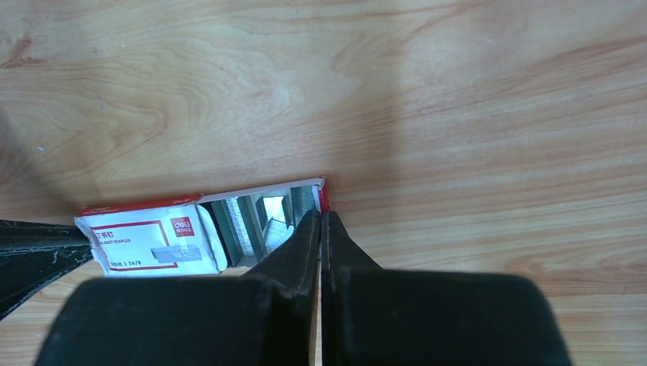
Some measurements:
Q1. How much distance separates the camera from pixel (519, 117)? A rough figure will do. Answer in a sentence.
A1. The depth of pixel (519, 117) is 125 mm.

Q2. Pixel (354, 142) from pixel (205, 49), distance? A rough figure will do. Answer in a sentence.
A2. The estimated distance from pixel (205, 49) to pixel (354, 142) is 72 mm.

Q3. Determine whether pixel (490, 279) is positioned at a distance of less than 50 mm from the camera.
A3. yes

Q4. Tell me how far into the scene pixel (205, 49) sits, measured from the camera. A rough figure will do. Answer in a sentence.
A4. Relative to the camera, pixel (205, 49) sits at a depth of 132 mm.

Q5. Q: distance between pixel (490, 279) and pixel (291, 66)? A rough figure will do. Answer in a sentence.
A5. The direct distance between pixel (490, 279) and pixel (291, 66) works out to 115 mm.

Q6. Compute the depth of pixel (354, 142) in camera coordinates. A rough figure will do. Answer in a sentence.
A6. From where the picture was taken, pixel (354, 142) is about 138 mm away.

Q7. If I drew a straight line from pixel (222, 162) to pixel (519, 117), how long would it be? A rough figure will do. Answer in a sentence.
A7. The estimated distance from pixel (519, 117) to pixel (222, 162) is 125 mm.

